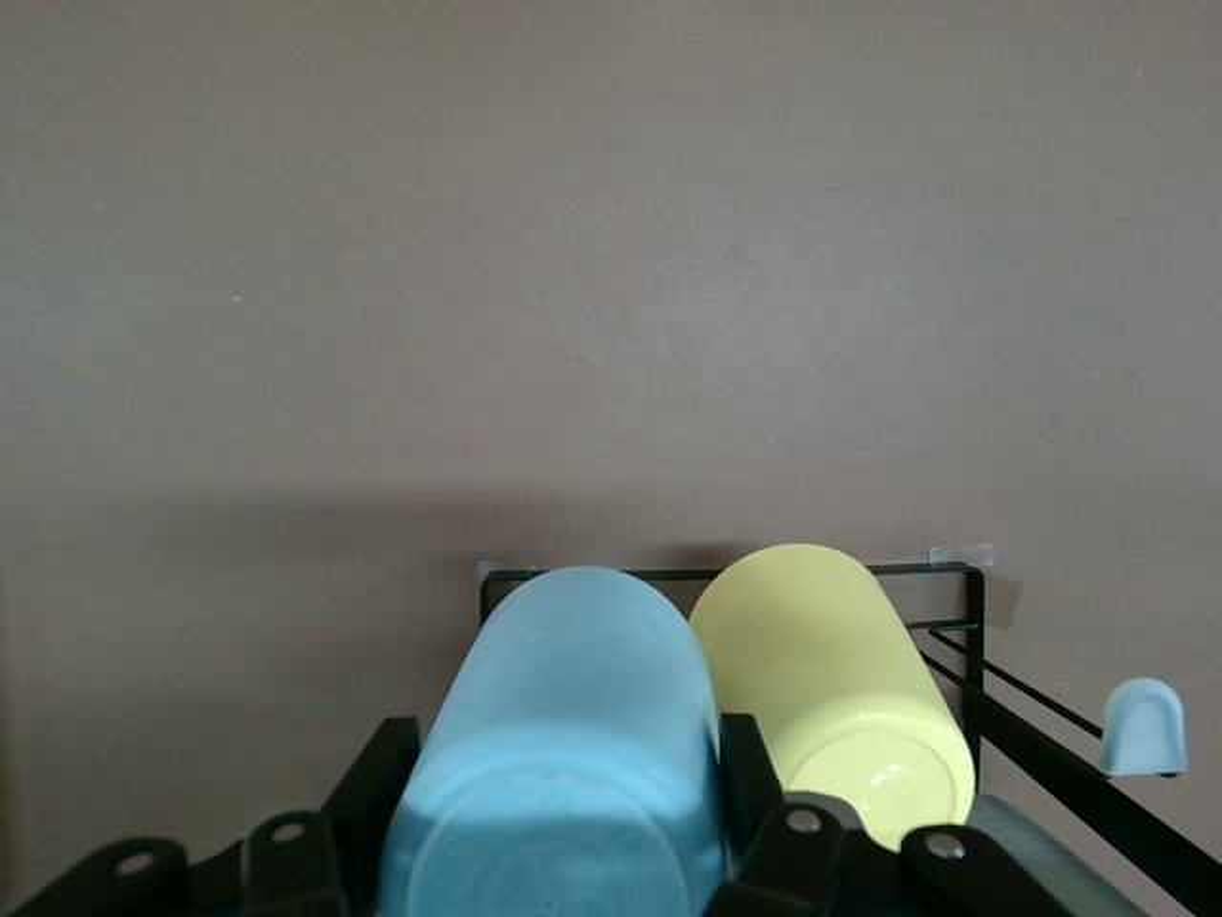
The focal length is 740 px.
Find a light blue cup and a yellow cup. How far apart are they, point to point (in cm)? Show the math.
Light blue cup: at (562, 791), depth ~ 11.8 cm
Yellow cup: at (812, 654), depth ~ 20.3 cm
Offset across the image ~ 6.2 cm
Depth offset = 20.3 - 11.8 = 8.5 cm
Straight-line distance = sqrt(offset across the image**2 + depth offset**2) = sqrt(6.2**2 + 8.5**2) = 10.5 cm
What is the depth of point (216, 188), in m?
0.319
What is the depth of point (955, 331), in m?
0.341
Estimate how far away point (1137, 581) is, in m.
0.356
